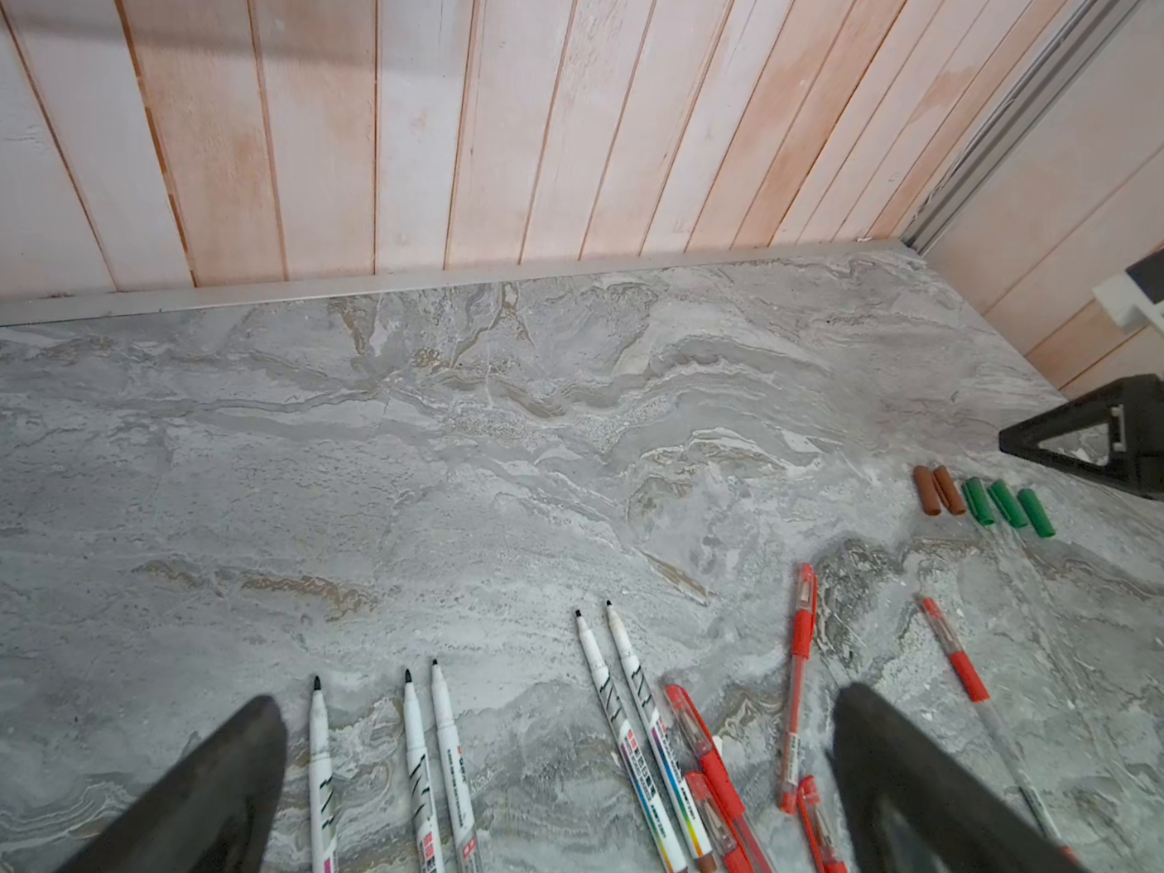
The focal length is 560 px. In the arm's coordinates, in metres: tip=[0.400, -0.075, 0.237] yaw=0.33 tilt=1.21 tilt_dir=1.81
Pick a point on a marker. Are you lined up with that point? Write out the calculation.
Marker: pixel (632, 755)
Where the gripper would land if lowered vertically: (449, 844)
Gap right in the picture ≈ 0.090 m
Gap up in the picture ≈ 0.037 m
Picture right, in the arm's axes = (cos(yaw), sin(yaw)) = (cos(0.33), sin(0.33)) = (0.946, 0.324)
Picture up, in the arm's axes = (-sin(yaw), cos(yaw)) = (-0.324, 0.946)
Move = gap right × picture right + gap up × picture up = 0.090 × (0.946, 0.324) + 0.037 × (-0.324, 0.946) = (0.073, 0.064) m
New position = tip + move = (0.400, -0.075) + (0.073, 0.064) = (0.473, -0.011) m
Length of the move = √(0.073² + 0.064²) = 0.097 m
Lined up (within 0.02 m)? 0.097 ≥ 0.02, so no
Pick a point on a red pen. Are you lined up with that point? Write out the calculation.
Red pen: pixel (808, 573)
Where the gripper would land if lowered vertically: (449, 844)
Gap right in the picture ≈ 0.230 m
Gap up in the picture ≈ 0.145 m
Picture right, in the arm's axes = (cos(yaw), sin(yaw)) = (cos(0.33), sin(0.33)) = (0.946, 0.324)
Picture up, in the arm's axes = (-sin(yaw), cos(yaw)) = (-0.324, 0.946)
Move = gap right × picture right + gap up × picture up = 0.230 × (0.946, 0.324) + 0.145 × (-0.324, 0.946) = (0.171, 0.212) m
New position = tip + move = (0.400, -0.075) + (0.171, 0.212) = (0.571, 0.137) m
Length of the move = √(0.171² + 0.212²) = 0.272 m
Lined up (within 0.02 m)? 0.272 ≥ 0.02, so no
